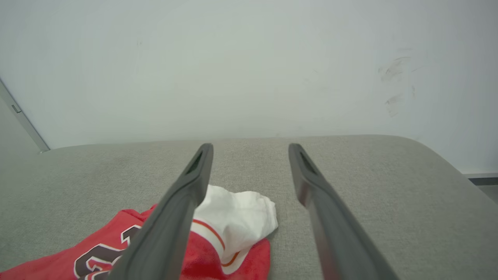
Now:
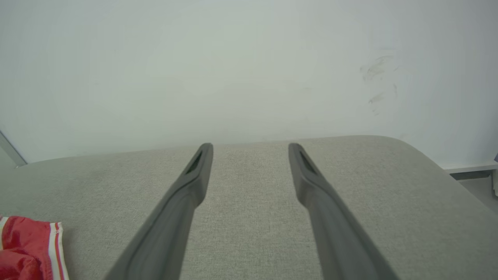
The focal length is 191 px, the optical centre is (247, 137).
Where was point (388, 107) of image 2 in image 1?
[405, 109]
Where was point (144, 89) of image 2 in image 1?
[165, 82]
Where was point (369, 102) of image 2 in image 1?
[386, 102]
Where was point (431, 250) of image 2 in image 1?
[444, 245]
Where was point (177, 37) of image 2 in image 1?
[199, 33]
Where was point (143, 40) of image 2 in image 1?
[166, 35]
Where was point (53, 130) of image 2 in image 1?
[77, 118]
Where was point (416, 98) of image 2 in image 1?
[435, 100]
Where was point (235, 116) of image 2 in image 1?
[250, 111]
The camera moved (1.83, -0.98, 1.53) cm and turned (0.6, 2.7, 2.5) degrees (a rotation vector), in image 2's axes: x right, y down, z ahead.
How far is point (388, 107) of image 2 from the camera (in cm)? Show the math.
Same point in image 1: (405, 109)
Lens distortion: small
With the camera's turn undone = (405, 109) rotated by (-0.6, -2.7, -2.5) degrees = (389, 106)
Disparity in x = 389 - 388 = 1 px, too small to triangulate
Depth ≈ 58.4 cm
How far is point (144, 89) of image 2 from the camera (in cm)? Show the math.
Same point in image 1: (165, 82)
Lens distortion: small
With the camera's turn undone = (165, 82) rotated by (-0.6, -2.7, -2.5) degrees = (152, 87)
Disparity in x = 152 - 144 = 8 px, too small to triangulate
Depth ≈ 59.1 cm
